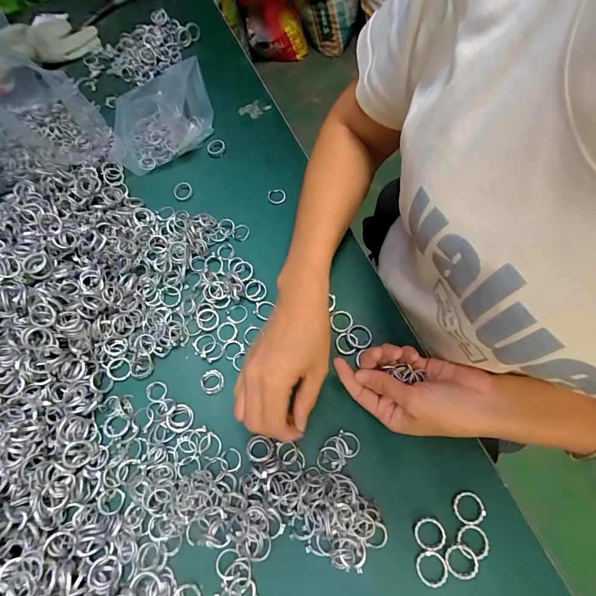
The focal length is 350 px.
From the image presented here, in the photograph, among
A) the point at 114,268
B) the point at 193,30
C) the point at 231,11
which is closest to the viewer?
the point at 114,268

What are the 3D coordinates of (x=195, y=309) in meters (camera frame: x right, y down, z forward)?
(-0.110, 0.013, 0.382)

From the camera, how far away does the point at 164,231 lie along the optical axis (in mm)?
426

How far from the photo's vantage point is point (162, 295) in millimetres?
393

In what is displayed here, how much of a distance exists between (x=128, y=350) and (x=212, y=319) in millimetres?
91

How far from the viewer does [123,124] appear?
0.49m

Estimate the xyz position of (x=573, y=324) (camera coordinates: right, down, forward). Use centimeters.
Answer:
(14.2, 1.4, 18.2)

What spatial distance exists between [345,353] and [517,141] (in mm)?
228

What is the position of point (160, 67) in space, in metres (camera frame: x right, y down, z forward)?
(-0.211, -0.354, 0.544)

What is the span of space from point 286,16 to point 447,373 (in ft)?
6.10

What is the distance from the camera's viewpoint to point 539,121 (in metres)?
0.18

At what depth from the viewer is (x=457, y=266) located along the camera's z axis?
0.23m

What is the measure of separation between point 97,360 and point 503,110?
39.8cm

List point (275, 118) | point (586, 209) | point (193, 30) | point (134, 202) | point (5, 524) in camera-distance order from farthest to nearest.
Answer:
point (193, 30) > point (275, 118) > point (134, 202) > point (5, 524) > point (586, 209)

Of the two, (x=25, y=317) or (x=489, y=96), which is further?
(x=25, y=317)

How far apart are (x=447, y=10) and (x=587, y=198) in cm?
14.3

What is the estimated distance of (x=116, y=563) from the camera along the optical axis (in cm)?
29.4

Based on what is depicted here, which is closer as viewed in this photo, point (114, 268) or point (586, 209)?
point (586, 209)

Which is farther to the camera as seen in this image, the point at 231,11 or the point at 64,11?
the point at 231,11

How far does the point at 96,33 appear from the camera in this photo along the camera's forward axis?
56.8 centimetres

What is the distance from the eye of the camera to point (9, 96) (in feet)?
1.70

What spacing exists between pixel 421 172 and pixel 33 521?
0.41 meters

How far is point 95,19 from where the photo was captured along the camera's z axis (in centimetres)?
61.7
